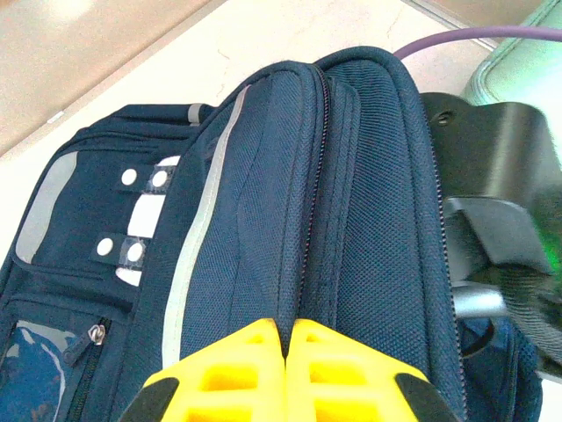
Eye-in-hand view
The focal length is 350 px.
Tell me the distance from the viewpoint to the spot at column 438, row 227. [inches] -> Approximately 3.6 inches
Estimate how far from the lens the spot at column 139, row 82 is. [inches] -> Approximately 18.7 inches
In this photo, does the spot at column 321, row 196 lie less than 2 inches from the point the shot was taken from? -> No
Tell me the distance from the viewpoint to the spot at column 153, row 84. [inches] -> Approximately 18.5 inches
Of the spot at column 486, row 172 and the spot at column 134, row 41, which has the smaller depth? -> The spot at column 486, row 172
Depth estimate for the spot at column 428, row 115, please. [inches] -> Approximately 4.7 inches
